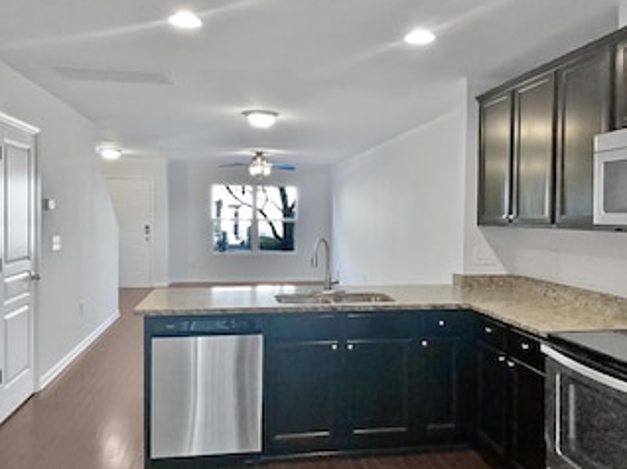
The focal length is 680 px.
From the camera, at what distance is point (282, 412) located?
389 centimetres

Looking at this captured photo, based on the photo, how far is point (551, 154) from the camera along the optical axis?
3.65 meters

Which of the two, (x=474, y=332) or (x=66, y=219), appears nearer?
(x=474, y=332)

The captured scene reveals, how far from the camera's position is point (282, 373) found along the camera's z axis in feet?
12.7

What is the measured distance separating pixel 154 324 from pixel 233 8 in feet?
5.53

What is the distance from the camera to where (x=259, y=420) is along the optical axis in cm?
385

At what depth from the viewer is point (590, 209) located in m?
3.22

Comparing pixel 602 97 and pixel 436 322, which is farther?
pixel 436 322

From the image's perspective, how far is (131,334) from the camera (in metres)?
8.12

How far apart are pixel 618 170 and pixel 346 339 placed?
1.78m

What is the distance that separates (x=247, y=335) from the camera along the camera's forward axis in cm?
383

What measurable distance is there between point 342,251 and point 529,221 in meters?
7.70

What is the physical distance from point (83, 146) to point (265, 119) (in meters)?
1.96

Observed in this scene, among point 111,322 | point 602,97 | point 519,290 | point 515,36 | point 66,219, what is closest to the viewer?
point 602,97

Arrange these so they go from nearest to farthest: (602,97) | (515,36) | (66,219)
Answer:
(602,97) < (515,36) < (66,219)

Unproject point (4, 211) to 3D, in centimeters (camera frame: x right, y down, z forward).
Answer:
(-199, -13, 464)

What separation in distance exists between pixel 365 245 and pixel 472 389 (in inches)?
223

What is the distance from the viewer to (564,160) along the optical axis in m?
3.50

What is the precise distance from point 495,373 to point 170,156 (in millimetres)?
8552

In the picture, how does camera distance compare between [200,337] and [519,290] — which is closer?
[200,337]

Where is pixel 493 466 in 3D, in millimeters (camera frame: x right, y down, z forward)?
(1008, 1295, 3605)

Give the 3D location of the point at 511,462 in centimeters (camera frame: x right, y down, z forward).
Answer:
(103, 118, 335)

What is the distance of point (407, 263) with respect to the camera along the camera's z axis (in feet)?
24.2
